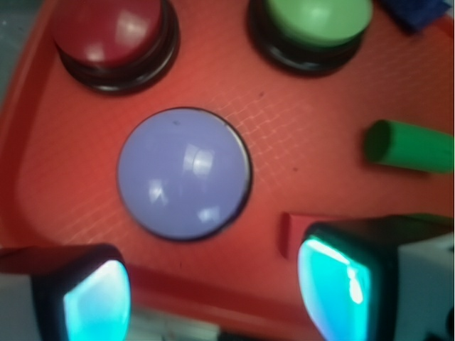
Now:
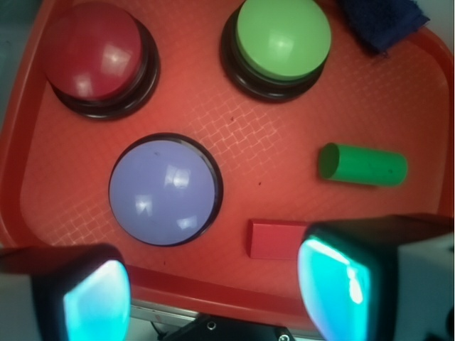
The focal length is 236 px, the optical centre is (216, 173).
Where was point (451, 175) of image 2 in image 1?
out of view
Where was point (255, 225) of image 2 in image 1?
[294, 219]
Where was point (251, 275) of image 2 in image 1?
[285, 281]
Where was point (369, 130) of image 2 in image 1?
[416, 111]
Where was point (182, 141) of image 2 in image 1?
[206, 112]
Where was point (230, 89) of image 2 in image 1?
[259, 62]
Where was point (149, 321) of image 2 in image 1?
[160, 335]
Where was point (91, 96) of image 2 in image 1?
[101, 61]
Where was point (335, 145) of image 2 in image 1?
[384, 122]
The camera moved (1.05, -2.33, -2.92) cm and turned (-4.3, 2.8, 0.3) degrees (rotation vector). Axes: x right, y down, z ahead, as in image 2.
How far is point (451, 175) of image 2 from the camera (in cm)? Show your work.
Match in image 1: out of view, so can't triangulate
Depth ≈ 20.6 cm
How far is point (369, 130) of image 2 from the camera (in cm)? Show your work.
Match in image 1: (416, 111)
Lens distortion: too large to triangulate
Depth ≈ 19.9 cm
